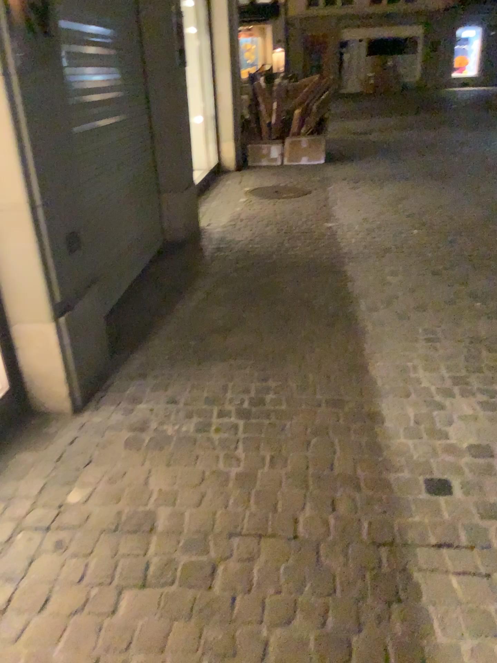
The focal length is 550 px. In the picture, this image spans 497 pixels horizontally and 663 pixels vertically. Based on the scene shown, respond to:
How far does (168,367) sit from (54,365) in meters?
0.64

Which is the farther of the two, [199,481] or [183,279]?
[183,279]

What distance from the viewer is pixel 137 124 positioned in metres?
4.05

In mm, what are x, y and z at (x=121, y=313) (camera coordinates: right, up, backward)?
(-768, 66, -3352)

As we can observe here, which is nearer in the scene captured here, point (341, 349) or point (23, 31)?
point (23, 31)

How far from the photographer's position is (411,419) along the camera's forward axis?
2314 millimetres

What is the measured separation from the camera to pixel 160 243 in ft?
14.8

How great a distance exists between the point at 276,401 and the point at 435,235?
2.90m

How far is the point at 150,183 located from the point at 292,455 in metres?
2.92

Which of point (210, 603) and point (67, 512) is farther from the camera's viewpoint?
point (67, 512)

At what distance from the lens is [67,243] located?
8.55 feet

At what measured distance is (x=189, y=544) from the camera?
172 cm

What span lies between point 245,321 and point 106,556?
1.77 m

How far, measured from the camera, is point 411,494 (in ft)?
6.24

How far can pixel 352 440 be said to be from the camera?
2.19m

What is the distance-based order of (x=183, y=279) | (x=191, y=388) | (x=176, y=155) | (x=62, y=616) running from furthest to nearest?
1. (x=176, y=155)
2. (x=183, y=279)
3. (x=191, y=388)
4. (x=62, y=616)

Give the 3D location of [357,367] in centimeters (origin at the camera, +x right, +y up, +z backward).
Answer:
(54, -22, -272)

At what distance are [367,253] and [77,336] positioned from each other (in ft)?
8.59

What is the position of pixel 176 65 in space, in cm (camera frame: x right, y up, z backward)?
(-55, 199, -422)

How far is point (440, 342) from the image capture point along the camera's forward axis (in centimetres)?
297

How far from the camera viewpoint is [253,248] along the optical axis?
449cm

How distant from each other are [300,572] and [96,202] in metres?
2.39

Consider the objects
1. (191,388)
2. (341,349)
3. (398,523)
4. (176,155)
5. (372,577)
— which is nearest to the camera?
(372,577)
